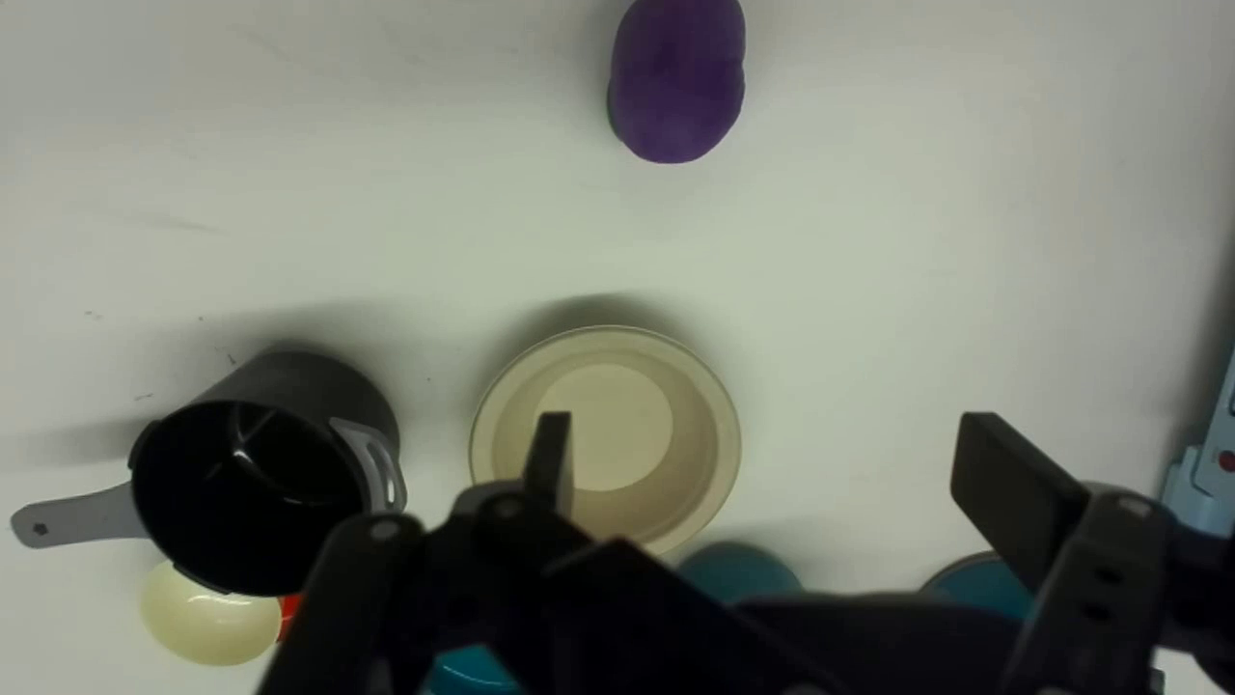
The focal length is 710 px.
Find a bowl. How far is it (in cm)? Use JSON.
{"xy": [641, 394], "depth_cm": 43.8}
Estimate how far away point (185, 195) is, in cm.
37.5
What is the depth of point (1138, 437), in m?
0.488
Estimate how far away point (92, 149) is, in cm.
36.3
